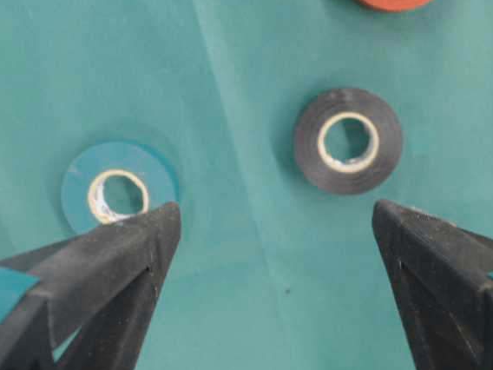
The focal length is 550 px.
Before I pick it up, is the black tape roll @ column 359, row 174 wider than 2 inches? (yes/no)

yes

